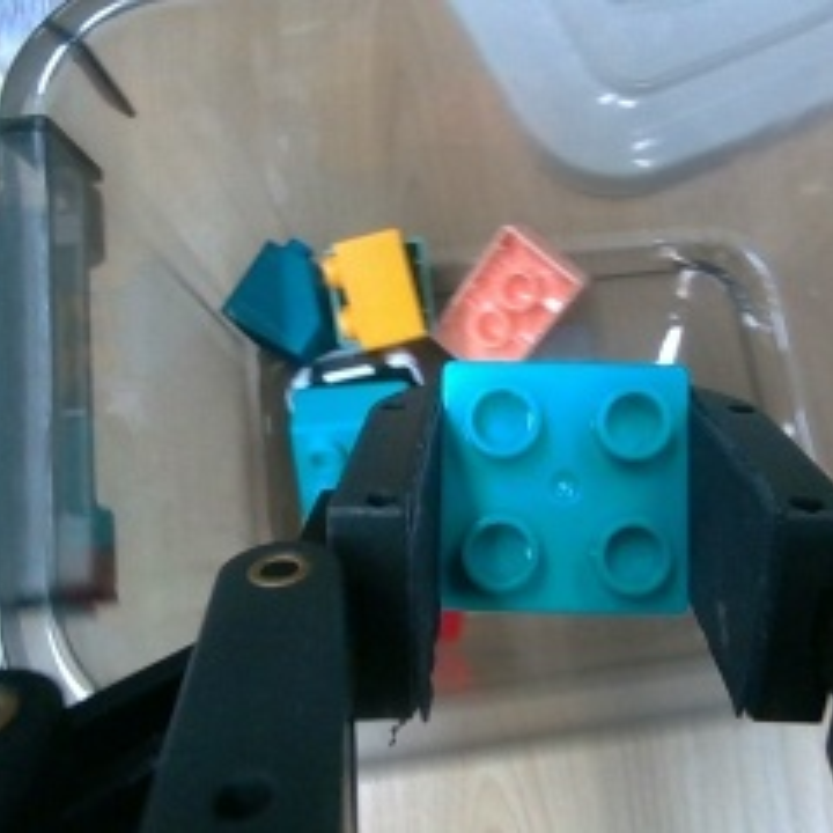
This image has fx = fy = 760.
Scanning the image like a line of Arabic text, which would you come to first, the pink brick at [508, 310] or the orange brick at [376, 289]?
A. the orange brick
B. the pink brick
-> B
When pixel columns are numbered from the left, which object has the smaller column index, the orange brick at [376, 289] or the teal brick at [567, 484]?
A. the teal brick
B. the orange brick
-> B
